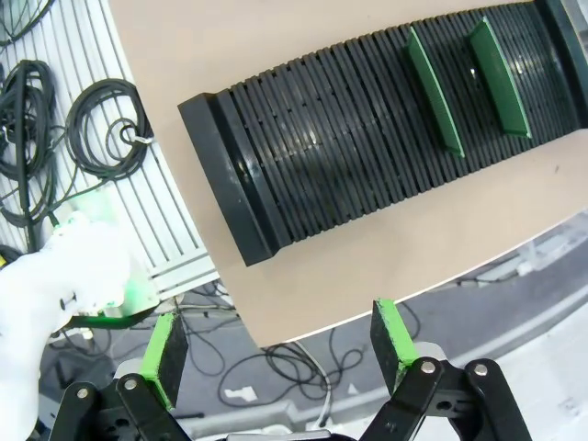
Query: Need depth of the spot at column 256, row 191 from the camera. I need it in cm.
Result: Somewhere near 32.8 centimeters.
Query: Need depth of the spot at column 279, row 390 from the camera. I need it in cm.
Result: Somewhere near 147.3 centimeters.
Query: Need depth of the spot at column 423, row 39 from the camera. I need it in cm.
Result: Somewhere near 29.3 centimeters.
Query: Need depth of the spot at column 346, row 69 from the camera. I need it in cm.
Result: Somewhere near 30.6 centimeters.
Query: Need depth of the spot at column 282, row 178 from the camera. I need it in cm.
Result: Somewhere near 33.1 centimeters.
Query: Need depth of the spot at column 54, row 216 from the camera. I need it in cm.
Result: Somewhere near 47.3 centimeters.
